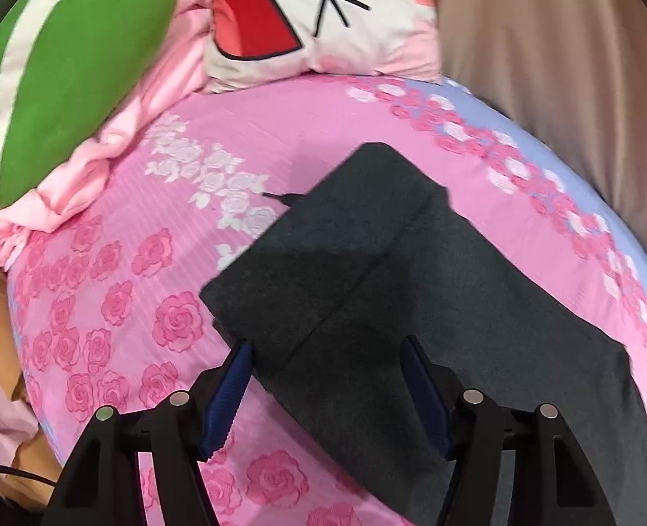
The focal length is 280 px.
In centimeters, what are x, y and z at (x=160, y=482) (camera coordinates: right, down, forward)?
(-3.7, 4.8, 3.9)

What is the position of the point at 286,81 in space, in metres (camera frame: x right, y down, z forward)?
(-0.051, -0.243, 0.313)

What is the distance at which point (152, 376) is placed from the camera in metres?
0.14

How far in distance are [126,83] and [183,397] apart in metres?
0.34

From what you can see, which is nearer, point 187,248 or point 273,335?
point 273,335

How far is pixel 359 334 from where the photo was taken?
0.430ft

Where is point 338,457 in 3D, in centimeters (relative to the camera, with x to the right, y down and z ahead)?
(0.7, 9.8, 11.5)

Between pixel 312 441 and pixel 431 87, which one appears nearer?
pixel 312 441

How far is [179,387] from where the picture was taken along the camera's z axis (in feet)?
0.44

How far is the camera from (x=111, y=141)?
21.1 centimetres

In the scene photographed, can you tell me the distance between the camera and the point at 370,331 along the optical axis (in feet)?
0.43

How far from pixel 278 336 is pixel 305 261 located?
0.04m

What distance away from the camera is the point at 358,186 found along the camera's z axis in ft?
0.50

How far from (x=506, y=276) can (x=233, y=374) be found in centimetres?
18.5

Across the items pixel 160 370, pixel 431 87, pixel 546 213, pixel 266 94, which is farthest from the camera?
pixel 431 87

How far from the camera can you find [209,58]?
27.1 centimetres

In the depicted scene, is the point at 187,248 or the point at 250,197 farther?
the point at 250,197

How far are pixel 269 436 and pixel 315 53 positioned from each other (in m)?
0.39

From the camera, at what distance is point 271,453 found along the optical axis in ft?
0.40

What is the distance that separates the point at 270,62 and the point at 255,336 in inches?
12.62

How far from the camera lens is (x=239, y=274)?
0.442ft

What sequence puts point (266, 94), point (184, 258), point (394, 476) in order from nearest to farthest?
point (394, 476) < point (184, 258) < point (266, 94)

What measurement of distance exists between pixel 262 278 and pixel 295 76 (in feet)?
1.07
